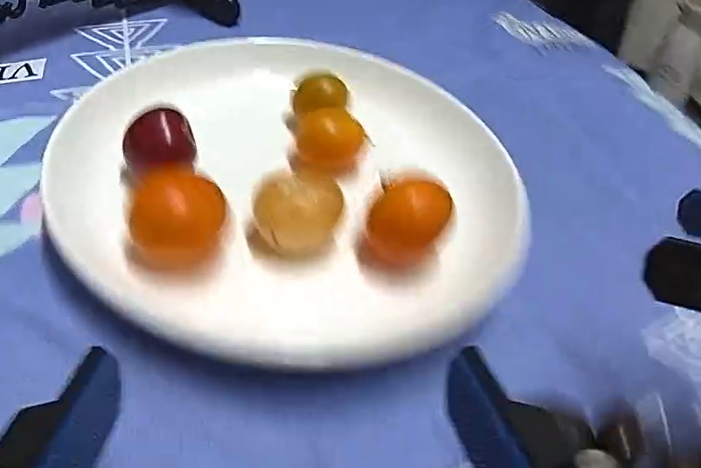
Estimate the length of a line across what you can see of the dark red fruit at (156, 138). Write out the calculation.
True size ≈ 3.8 cm
Edge pixels: (122, 143), (192, 134)
Size in pixels = √((192 − 122)² + (143 − 134)²) = 71 px
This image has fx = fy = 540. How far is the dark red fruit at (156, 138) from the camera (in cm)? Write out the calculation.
Distance = focal length × true size / size in pixels = 540 × 3.8 / 71 = 28.9 cm
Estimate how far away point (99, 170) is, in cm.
27.9
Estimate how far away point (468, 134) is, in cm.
32.2
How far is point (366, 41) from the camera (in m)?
0.470
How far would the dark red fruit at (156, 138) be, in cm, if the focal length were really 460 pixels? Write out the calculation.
Distance = focal length × true size / size in pixels = 460 × 3.8 / 71 = 24.6 cm
